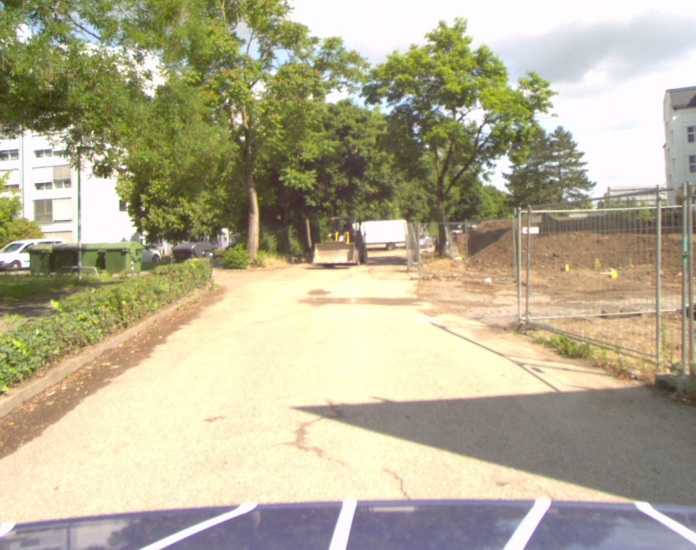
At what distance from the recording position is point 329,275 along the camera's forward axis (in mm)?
23641

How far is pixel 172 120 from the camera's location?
11.4 m

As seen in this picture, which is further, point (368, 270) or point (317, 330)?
point (368, 270)

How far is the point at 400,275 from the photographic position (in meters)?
22.5

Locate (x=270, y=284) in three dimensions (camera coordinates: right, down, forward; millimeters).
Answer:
(-2728, 293, 20063)

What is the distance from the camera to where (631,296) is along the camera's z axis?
48.5ft

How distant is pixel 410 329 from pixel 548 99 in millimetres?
18136

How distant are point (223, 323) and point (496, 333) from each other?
5250 mm

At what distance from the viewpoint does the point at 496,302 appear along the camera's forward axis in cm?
1453

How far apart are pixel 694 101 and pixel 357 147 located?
60006 mm

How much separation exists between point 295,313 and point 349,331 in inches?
106

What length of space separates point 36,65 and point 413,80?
20.2m

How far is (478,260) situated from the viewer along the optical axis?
24647 mm

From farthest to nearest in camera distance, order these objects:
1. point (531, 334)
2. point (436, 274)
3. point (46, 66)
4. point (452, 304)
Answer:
point (436, 274), point (452, 304), point (531, 334), point (46, 66)

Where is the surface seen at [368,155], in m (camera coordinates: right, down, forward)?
(1.30, -7.81, 36.65)

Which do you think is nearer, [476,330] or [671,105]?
[476,330]

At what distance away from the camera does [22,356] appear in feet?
20.3

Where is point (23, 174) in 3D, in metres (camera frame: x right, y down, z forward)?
(-30.92, -9.57, 53.86)

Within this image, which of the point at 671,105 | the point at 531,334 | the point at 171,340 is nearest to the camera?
the point at 531,334

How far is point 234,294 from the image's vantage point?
17134 mm

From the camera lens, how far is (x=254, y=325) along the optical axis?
11.2 metres

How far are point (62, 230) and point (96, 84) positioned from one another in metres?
49.7

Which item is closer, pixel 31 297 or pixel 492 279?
pixel 31 297
